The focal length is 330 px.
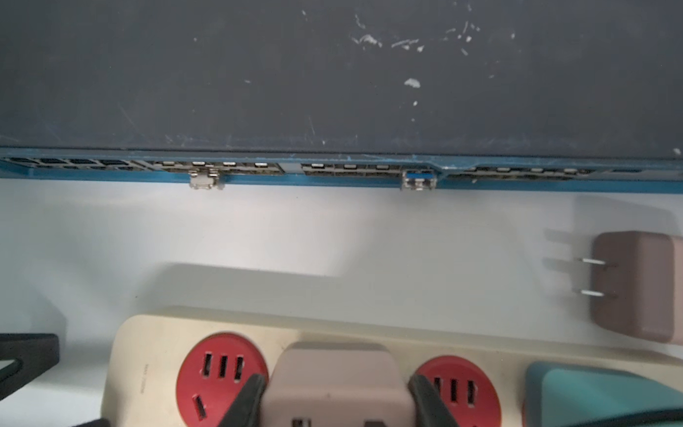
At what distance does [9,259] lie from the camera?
0.557ft

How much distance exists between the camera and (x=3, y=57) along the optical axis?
0.13m

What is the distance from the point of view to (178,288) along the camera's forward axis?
0.546 ft

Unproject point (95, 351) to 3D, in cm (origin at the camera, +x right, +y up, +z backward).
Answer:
(-12.2, -6.3, -16.4)

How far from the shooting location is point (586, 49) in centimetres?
12.9

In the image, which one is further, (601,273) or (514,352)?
(601,273)

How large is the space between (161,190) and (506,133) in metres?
0.17

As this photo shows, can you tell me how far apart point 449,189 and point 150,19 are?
0.15 meters

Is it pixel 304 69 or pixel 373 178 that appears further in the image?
pixel 373 178

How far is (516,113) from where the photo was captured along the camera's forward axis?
0.13 m

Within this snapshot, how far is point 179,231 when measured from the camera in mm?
169

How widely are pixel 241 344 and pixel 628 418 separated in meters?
0.12

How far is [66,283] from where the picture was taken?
168 mm

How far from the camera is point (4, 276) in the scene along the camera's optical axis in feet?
0.55

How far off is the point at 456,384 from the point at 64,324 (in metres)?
0.19

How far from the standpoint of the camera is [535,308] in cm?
16.2

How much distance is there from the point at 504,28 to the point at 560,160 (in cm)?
5.3

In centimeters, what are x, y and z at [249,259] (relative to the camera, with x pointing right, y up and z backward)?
(-4.6, -2.1, -16.7)

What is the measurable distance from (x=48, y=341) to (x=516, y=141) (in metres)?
0.22

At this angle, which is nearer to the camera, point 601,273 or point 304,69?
point 304,69

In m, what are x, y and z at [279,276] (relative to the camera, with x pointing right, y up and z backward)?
(-0.031, -0.029, -0.166)
